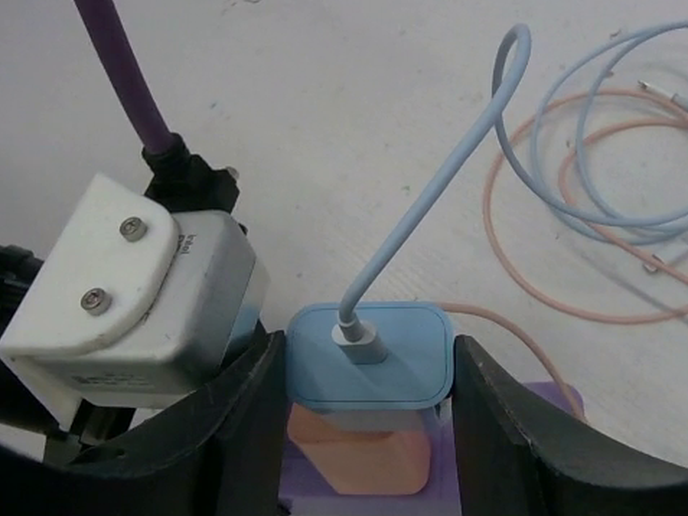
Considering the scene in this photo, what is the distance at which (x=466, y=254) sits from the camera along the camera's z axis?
291 millimetres

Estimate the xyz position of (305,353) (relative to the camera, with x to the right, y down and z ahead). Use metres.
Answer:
(-0.009, 0.024, 0.140)

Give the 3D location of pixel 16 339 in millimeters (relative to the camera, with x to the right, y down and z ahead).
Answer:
(-67, 17, 118)

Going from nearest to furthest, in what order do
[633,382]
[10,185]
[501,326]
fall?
[633,382]
[501,326]
[10,185]

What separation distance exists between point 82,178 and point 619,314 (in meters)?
0.358

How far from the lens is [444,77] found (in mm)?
338

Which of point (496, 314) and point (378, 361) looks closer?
point (378, 361)

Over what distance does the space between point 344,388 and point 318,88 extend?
272mm

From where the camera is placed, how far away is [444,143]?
321 mm

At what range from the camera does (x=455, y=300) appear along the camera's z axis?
284mm

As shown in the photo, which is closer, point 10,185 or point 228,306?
point 228,306

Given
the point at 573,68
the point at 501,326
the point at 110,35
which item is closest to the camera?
the point at 110,35

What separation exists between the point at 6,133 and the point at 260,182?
243mm

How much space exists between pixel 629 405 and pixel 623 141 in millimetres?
134

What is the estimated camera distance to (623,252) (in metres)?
0.264

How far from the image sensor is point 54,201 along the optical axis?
0.412 meters

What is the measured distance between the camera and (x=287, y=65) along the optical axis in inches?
15.14

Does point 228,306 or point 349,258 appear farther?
point 349,258

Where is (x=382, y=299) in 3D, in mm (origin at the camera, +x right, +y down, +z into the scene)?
(21, 22, 298)

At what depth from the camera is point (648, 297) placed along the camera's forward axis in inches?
9.95

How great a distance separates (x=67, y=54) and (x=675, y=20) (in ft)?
1.440

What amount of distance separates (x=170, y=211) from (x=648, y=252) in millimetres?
222

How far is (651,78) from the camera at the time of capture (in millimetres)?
292
